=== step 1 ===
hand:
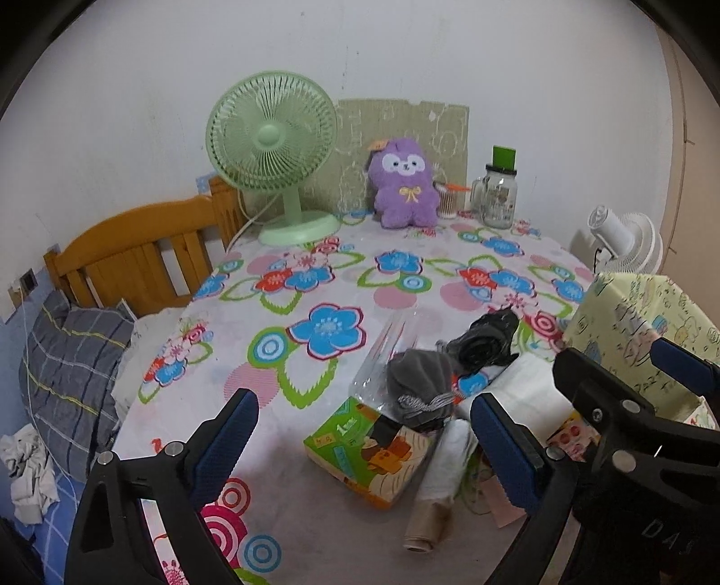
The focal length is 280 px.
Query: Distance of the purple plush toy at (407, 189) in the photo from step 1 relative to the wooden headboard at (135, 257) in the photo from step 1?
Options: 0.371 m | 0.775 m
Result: 0.775 m
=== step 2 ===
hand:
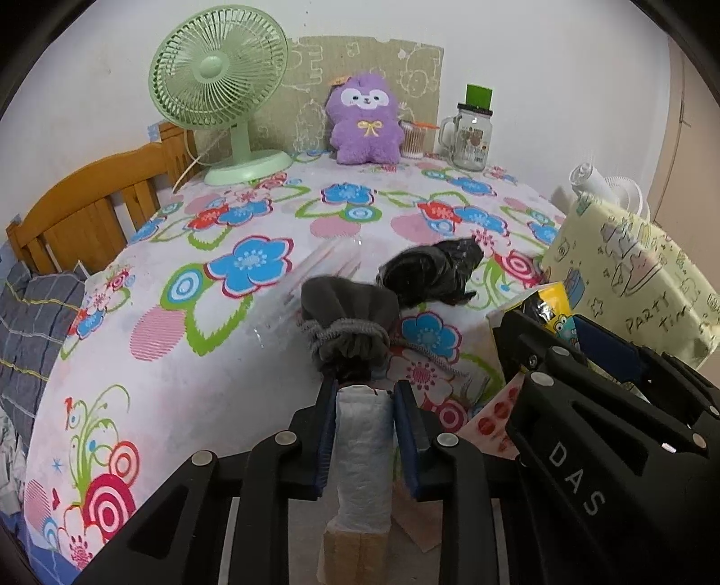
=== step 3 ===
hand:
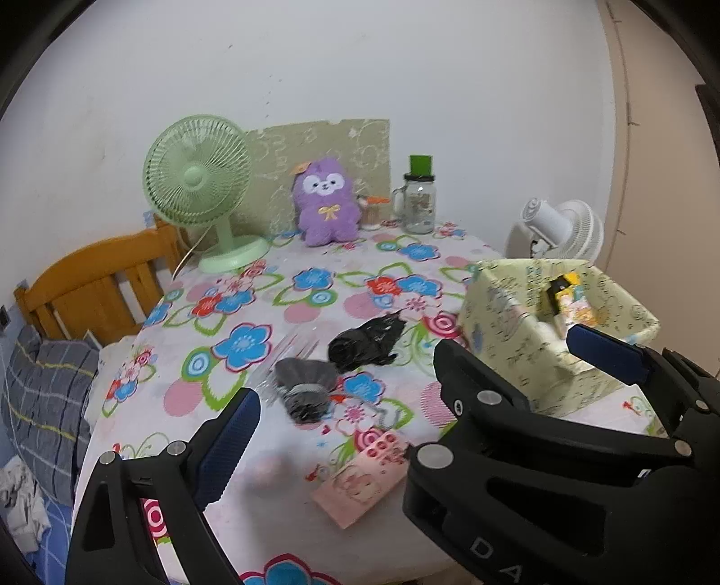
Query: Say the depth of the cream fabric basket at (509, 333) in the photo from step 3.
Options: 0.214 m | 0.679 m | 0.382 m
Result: 0.214 m
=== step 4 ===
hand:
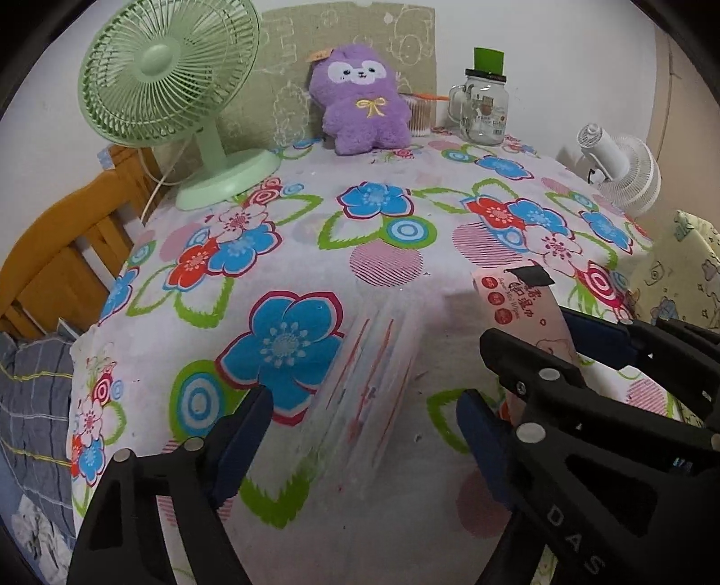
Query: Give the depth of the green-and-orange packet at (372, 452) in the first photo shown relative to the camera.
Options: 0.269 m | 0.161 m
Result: 0.161 m
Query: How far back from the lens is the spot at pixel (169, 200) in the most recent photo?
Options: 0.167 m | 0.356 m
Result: 0.356 m
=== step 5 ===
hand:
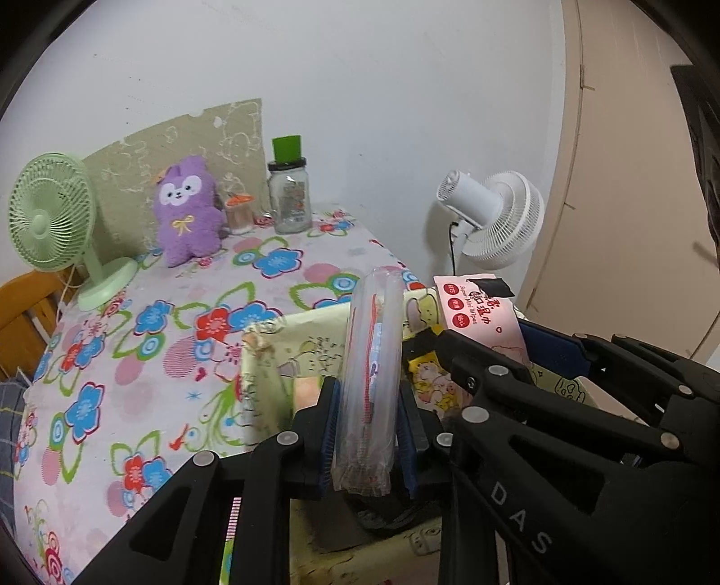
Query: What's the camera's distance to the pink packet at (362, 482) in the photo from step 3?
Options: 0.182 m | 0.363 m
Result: 0.182 m
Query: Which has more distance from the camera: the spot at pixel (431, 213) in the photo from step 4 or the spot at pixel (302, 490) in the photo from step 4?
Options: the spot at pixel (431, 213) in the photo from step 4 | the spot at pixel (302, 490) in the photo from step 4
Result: the spot at pixel (431, 213) in the photo from step 4
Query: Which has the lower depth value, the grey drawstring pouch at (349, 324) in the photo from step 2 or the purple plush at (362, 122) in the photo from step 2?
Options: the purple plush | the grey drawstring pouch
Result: the grey drawstring pouch
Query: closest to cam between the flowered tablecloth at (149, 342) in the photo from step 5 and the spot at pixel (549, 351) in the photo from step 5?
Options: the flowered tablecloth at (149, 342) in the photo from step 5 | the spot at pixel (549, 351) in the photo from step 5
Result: the spot at pixel (549, 351) in the photo from step 5
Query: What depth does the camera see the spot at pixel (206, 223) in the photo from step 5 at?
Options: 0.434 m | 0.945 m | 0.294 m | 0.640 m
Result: 0.434 m
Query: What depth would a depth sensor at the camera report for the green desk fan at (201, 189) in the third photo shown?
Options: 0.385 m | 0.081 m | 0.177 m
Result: 0.385 m
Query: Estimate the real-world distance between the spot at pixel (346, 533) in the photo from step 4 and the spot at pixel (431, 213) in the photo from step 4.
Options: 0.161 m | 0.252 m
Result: 0.252 m
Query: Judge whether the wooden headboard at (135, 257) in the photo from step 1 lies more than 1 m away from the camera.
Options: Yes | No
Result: No
